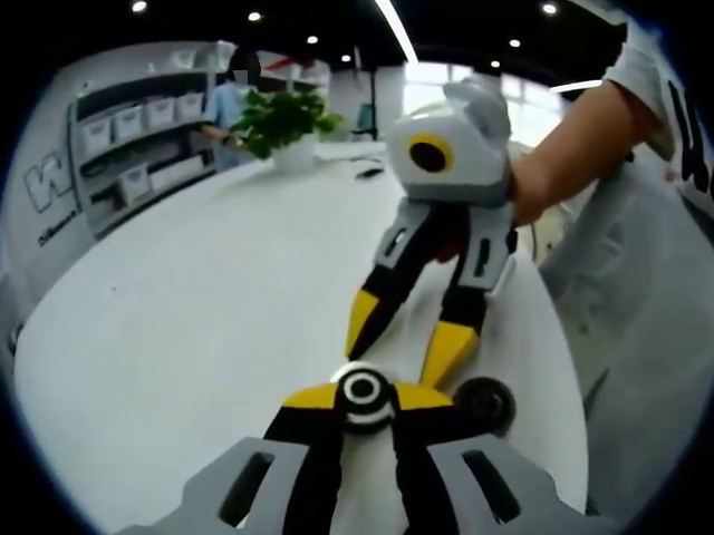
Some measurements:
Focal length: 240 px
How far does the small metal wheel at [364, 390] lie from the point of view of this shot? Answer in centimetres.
About 12.0 cm.
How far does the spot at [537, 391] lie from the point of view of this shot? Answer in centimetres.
About 12.0 cm.
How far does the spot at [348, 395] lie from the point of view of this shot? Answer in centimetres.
About 11.7 cm.
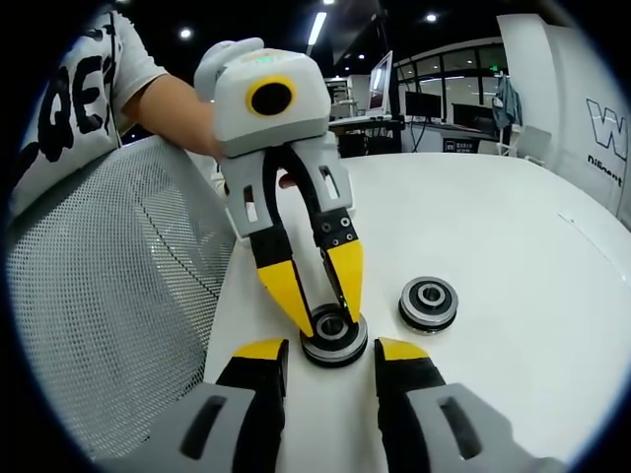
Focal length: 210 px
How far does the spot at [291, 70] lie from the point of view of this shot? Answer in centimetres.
About 8.3 cm.
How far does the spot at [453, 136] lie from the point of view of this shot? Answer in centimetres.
About 155.6 cm.
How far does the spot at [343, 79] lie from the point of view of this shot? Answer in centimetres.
About 367.6 cm.
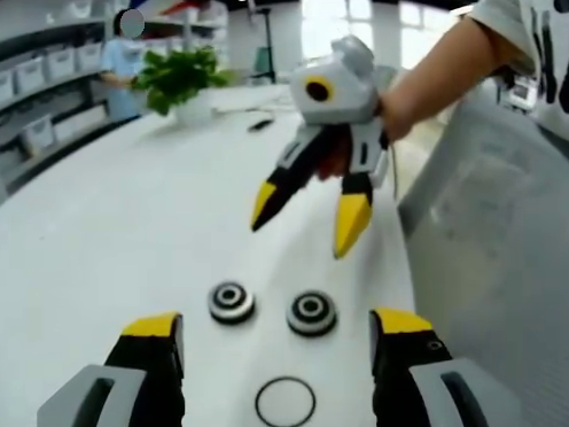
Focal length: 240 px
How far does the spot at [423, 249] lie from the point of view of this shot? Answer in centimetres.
About 28.5 cm.
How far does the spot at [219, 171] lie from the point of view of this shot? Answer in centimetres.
About 45.4 cm.
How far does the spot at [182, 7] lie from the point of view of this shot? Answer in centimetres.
About 238.9 cm.
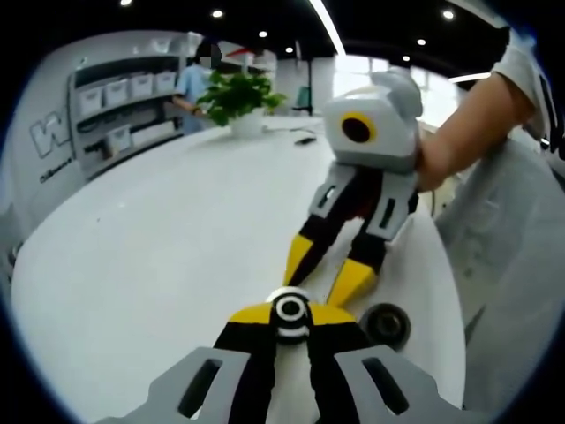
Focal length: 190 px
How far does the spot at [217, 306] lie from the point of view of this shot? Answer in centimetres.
About 13.7 cm.
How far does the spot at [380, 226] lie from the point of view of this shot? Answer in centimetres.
About 12.6 cm.
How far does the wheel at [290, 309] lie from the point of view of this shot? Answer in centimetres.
About 12.0 cm.
